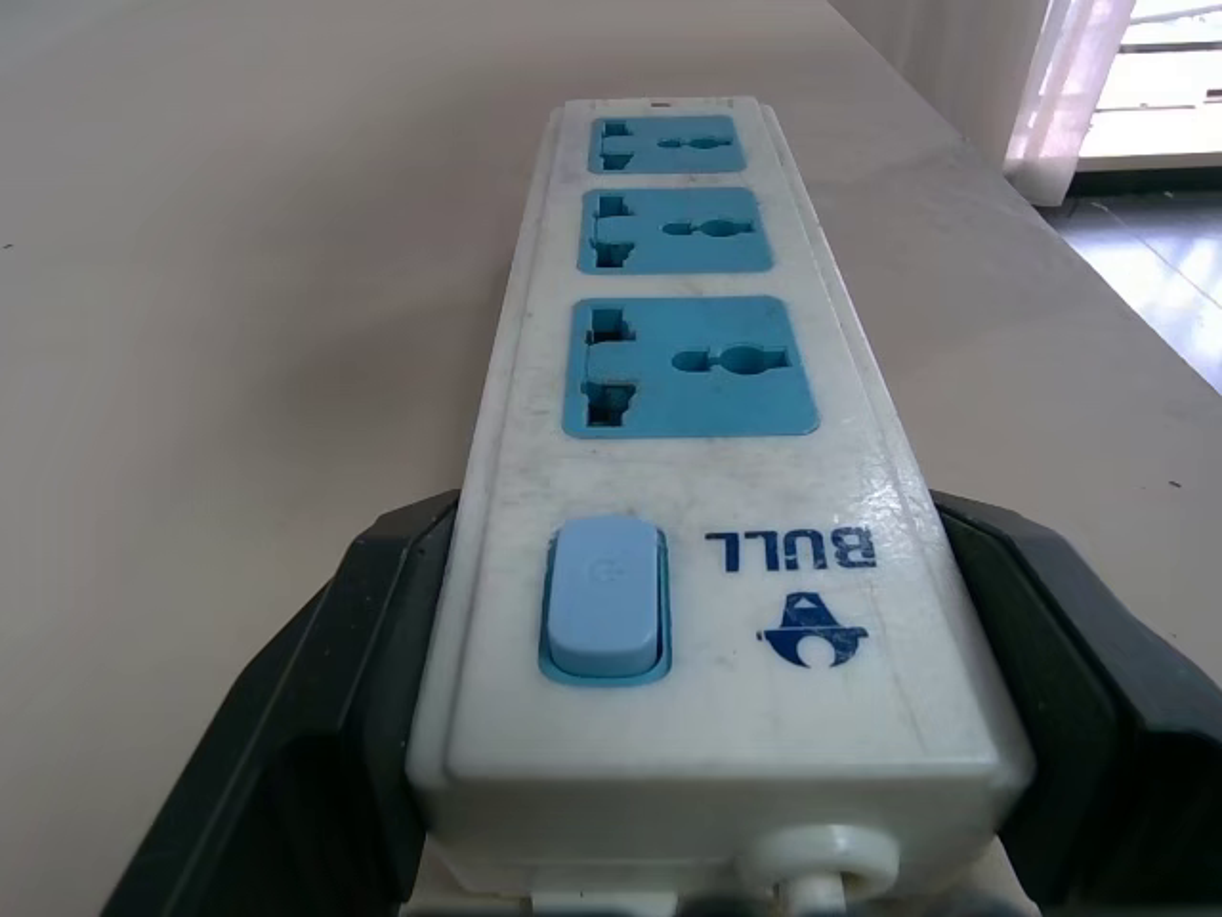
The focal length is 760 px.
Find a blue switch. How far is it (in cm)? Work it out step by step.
Position in the image: (604, 610)
Edge pixels: (547, 599), (665, 599)
Size in pixels = 665 − 547 = 118 px
Real size ≈ 1.1 cm
Depth = focal length × real size / size in pixels = 760 × 1.1 / 118 = 7.1 cm
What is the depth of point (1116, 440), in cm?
13.9
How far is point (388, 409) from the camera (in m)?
0.150
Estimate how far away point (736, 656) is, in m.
0.071
